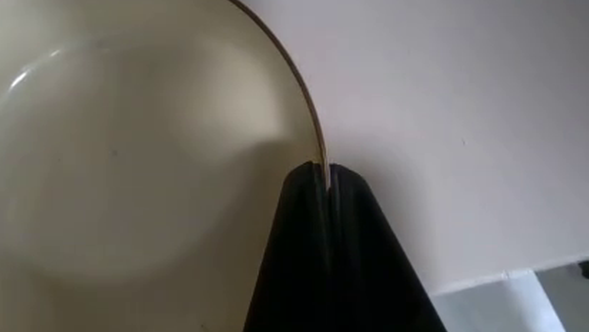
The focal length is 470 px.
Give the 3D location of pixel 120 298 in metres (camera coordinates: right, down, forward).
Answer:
(-0.062, 0.048, 0.165)

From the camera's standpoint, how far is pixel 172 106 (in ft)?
0.544

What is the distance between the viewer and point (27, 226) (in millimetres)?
171

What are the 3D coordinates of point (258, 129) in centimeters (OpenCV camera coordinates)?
(-1.2, -1.2, 15.8)

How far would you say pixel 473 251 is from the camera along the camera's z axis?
0.490ft

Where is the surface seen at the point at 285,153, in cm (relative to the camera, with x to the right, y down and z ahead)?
(-0.3, -0.4, 15.4)

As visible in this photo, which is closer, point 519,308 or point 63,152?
point 63,152

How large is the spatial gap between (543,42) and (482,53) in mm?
19

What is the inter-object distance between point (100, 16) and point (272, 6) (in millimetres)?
60

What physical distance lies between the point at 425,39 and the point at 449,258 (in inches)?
2.93

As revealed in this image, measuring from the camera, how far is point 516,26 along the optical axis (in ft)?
0.515

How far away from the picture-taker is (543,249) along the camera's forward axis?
14.5 cm

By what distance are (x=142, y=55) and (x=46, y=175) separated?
0.057 meters

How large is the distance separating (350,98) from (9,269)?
0.139 metres

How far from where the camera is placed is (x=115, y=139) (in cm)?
16.9

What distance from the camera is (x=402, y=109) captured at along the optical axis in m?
0.161

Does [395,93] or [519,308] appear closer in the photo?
[395,93]

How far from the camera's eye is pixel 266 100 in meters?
0.155

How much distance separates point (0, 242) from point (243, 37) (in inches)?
4.57

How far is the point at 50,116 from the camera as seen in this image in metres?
0.173
